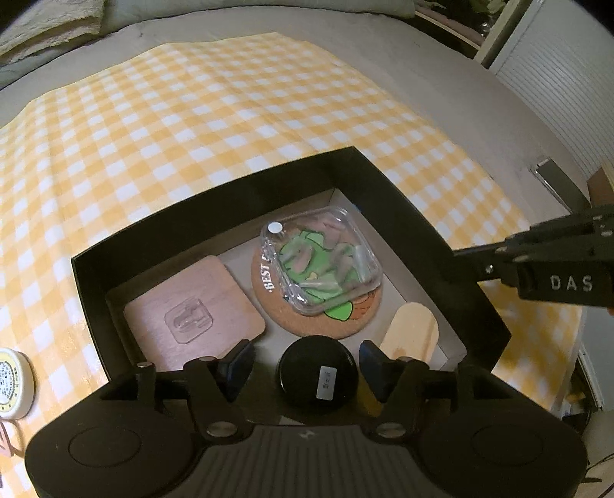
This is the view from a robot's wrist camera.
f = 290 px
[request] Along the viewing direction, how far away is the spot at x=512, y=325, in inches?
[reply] Around 9.2 in
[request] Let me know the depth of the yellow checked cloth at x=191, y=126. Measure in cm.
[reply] Around 25.9 cm
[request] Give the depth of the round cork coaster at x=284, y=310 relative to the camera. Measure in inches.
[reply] Around 7.3 in
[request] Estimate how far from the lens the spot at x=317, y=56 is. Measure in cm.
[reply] Around 42.4 cm
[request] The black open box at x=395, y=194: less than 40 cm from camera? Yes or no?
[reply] Yes
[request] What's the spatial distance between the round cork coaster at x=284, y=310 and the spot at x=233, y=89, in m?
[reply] Around 0.307 m
